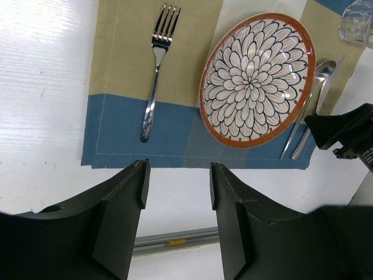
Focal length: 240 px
Depth of the fork at (160, 52) from the viewer (cm)? Reply in plain English.
In this image, the depth of the fork at (160, 52) is roughly 31.2 cm.
what depth is the flower plate at (254, 77) at
Answer in cm. Reply in plain English.
The flower plate at (254, 77) sits 38.1 cm from the camera.
How far away does the spot at pixel (200, 47) sit from the point where this was shot (cm)? Reply in plain English.
In this image, the depth of the spot at pixel (200, 47) is roughly 32.9 cm.
The spot at pixel (324, 36) — depth (cm)? Reply in plain English.
The spot at pixel (324, 36) has a depth from the camera of 39.7 cm.
Could you work out the distance between the spot at pixel (200, 47) and the flower plate at (254, 77) (cm)? Reply in plain English.
The flower plate at (254, 77) lies at a distance from the spot at pixel (200, 47) of about 10.8 cm.
How far from the camera would you say the spot at pixel (93, 134) is (cm)? Reply in plain English.
The camera sees the spot at pixel (93, 134) at a depth of 33.1 cm.
What's the camera's distance to the spot at pixel (83, 116) (cm)? Reply in plain English.
In this image, the depth of the spot at pixel (83, 116) is roughly 31.6 cm.
What's the camera's distance to the spot at pixel (204, 7) (cm)? Reply in plain English.
The camera is separated from the spot at pixel (204, 7) by 30.5 cm.
